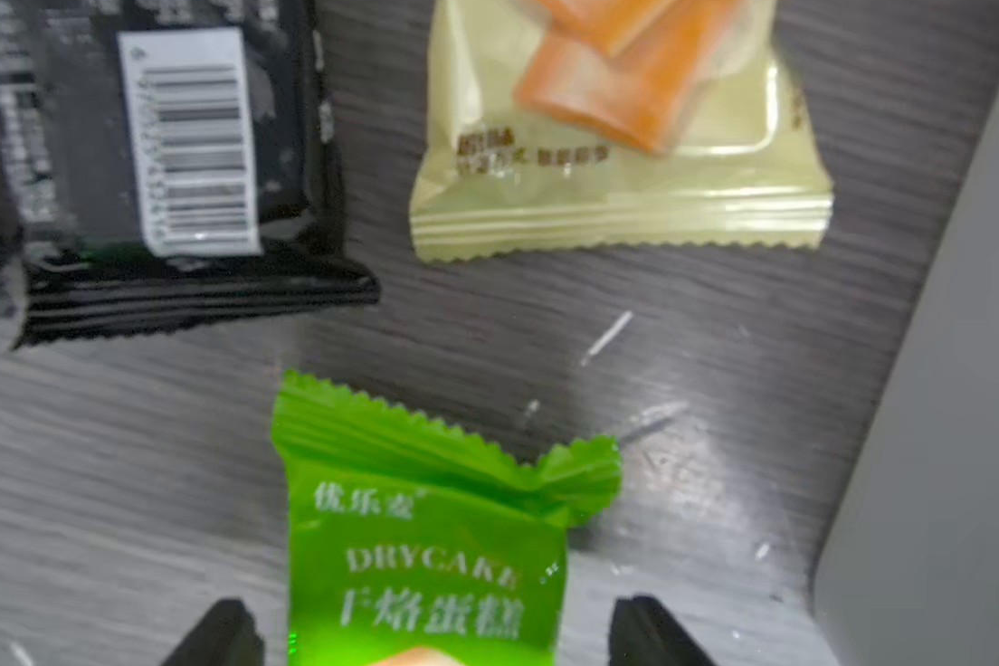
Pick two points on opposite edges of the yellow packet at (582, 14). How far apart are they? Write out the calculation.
Physical span ≈ 3.8 cm
Opposite edges: (435, 14), (774, 14)
Apparent span = 774 − 435 = 339 px
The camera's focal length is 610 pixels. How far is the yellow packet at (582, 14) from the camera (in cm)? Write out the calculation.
Depth = focal length × physical span ÷ apparent span = 610 × 3.8 ÷ 339 = 6.8 cm
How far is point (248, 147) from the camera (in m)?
0.08
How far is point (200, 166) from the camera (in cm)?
7.7
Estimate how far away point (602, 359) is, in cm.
9.7
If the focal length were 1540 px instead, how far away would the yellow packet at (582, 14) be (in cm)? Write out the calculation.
Depth = focal length × physical span ÷ apparent span = 1540 × 3.8 ÷ 339 = 17.3 cm
